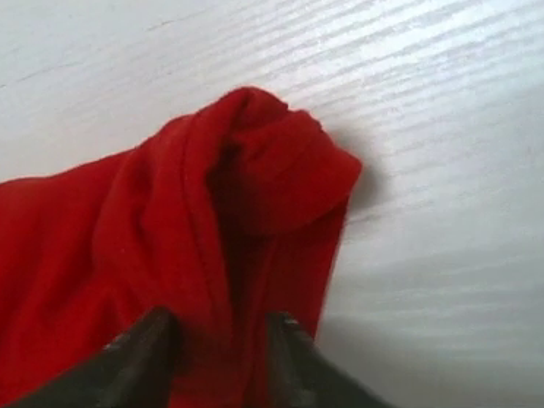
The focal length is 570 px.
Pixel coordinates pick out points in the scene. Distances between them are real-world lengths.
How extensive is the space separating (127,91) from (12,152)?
58mm

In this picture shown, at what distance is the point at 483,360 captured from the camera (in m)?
0.148

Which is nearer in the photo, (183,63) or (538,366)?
(538,366)

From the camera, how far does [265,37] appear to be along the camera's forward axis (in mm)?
169

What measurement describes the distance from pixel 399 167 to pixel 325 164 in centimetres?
2.1

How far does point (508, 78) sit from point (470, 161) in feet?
0.070

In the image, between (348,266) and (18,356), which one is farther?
(18,356)

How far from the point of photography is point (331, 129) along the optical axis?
162 mm

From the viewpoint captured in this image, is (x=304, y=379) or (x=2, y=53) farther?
(x=2, y=53)

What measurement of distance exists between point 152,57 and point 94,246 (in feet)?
0.206

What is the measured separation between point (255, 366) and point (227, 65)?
0.290 feet

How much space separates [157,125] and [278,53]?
0.150 ft

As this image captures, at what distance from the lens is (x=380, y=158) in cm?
15.7

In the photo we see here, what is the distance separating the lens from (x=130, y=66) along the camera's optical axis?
0.618ft

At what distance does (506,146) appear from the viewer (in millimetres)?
145

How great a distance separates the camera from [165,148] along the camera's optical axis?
0.475 ft

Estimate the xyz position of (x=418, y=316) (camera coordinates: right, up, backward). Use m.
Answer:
(0.040, -0.030, -0.154)

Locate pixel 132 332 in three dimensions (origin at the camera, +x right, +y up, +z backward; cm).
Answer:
(-3.1, -2.8, -12.2)

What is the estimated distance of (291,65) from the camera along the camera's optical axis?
0.166m

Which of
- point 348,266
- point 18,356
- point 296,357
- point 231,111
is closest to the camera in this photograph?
point 296,357

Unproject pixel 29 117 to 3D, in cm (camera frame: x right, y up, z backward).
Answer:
(-8.8, 3.1, -20.7)

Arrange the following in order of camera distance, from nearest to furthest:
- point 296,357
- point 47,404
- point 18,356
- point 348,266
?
point 47,404, point 296,357, point 348,266, point 18,356

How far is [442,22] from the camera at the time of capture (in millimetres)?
150
